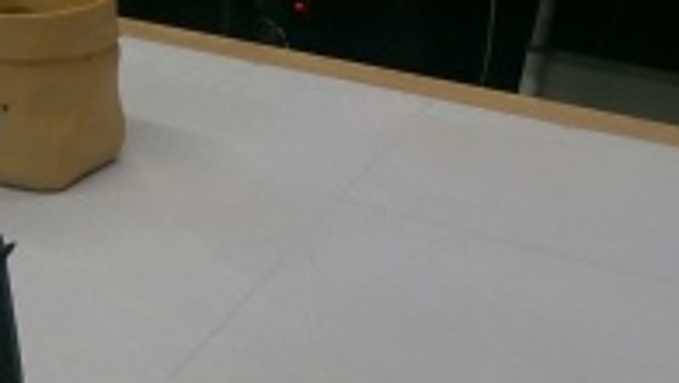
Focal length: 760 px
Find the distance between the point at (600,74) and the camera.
171.3 cm.
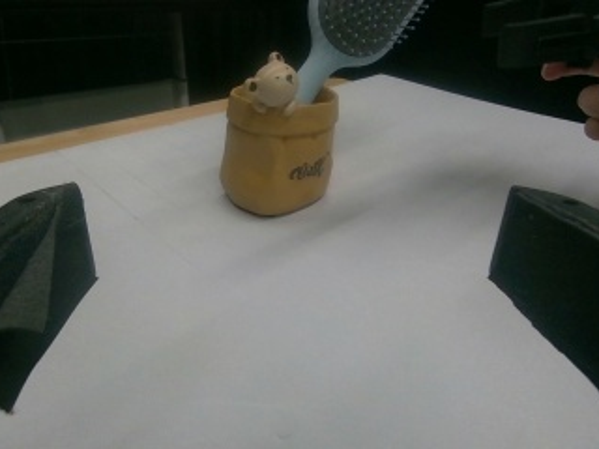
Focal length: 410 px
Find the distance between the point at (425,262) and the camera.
26.0 cm.
